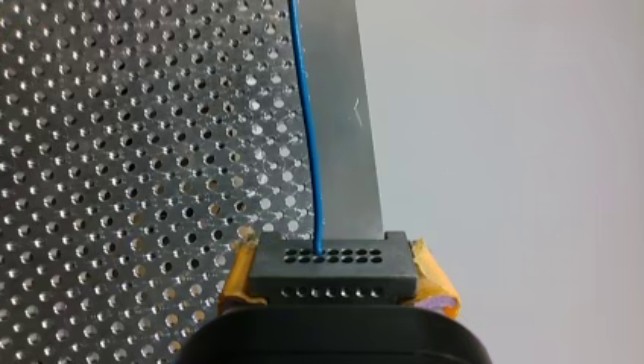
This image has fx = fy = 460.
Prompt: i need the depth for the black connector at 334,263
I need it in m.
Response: Estimated at 0.113 m.

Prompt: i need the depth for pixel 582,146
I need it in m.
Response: Estimated at 0.409 m.

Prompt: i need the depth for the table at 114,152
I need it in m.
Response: Estimated at 0.355 m.

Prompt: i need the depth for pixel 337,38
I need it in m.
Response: Estimated at 0.376 m.

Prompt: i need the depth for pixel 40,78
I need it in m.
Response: Estimated at 0.351 m.

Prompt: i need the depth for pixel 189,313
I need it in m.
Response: Estimated at 0.350 m.

